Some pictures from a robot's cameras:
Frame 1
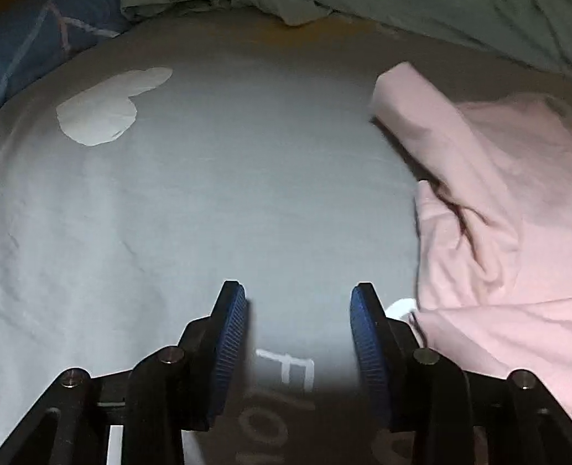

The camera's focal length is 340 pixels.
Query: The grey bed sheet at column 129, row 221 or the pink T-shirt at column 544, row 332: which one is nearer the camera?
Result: The pink T-shirt.
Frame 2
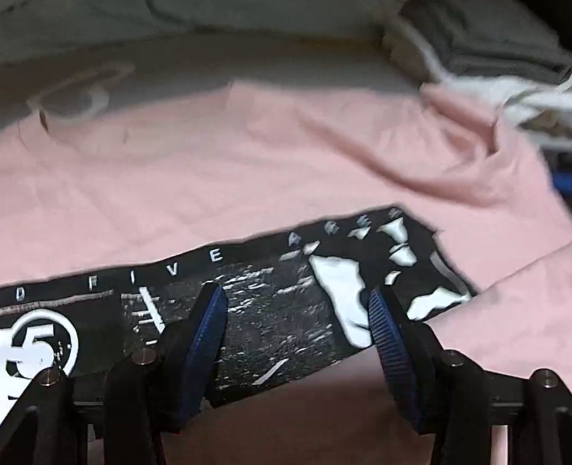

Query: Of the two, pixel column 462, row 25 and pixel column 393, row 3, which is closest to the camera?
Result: Pixel column 462, row 25.
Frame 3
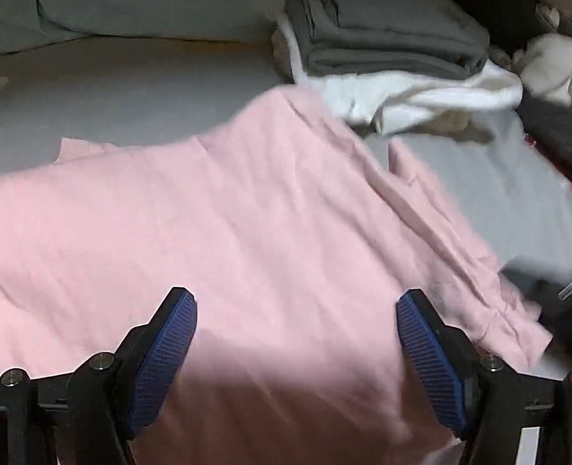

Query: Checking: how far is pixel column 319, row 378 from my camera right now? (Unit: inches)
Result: Around 4.3 inches.
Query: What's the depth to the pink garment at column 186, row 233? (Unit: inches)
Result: Around 5.4 inches.
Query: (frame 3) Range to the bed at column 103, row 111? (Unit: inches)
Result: Around 8.7 inches.
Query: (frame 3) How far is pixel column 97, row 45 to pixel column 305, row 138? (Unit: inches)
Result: Around 13.3 inches.
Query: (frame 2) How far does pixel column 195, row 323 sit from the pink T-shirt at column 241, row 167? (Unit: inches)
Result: Around 4.4 inches.
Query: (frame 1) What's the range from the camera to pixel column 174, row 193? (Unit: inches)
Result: Around 7.1 inches.
